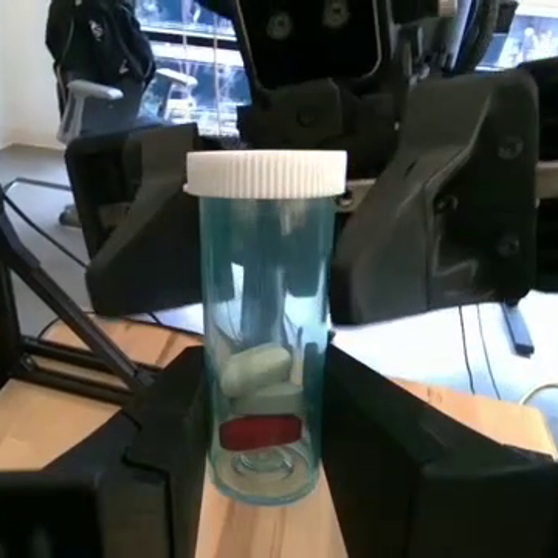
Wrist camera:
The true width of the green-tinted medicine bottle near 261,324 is 0.9 inches.
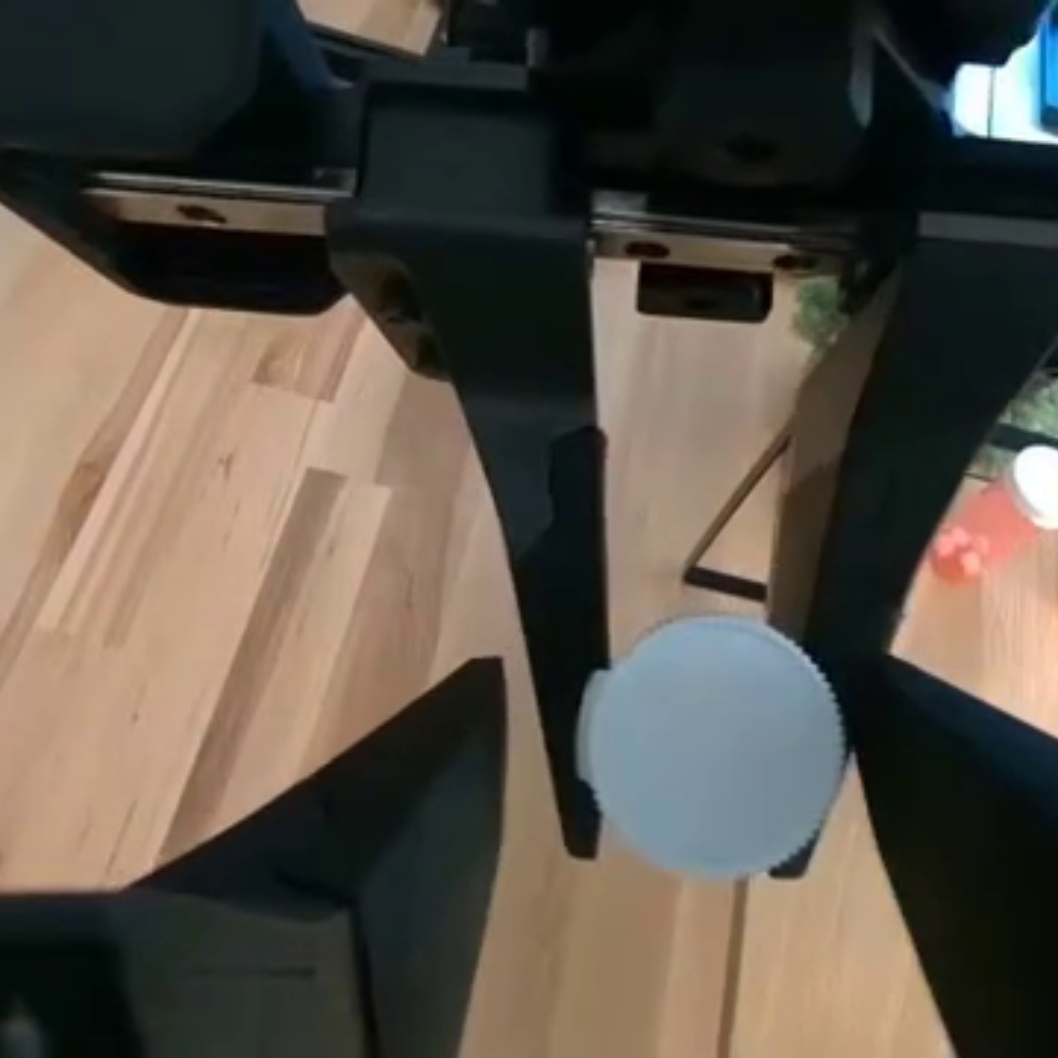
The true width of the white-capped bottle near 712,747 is 1.2 inches.
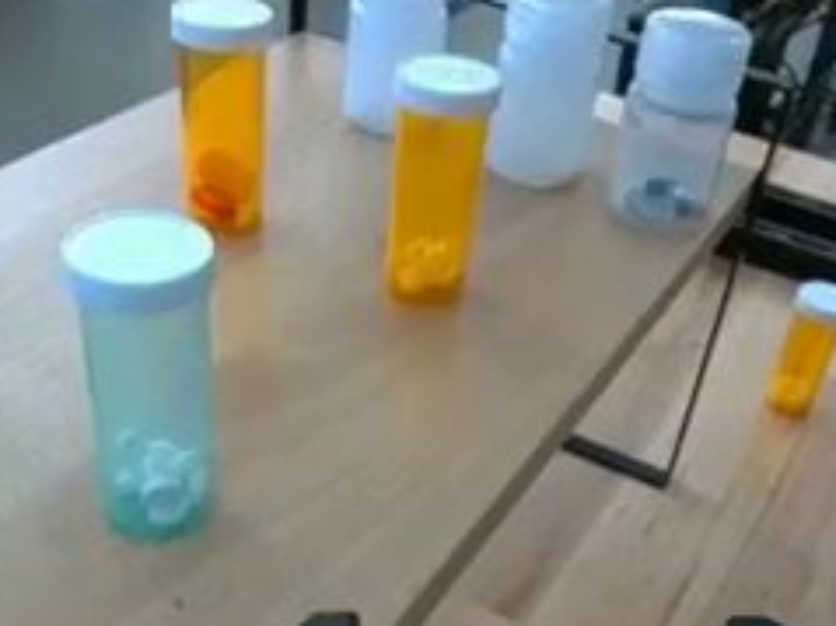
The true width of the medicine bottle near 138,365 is 0.9 inches.
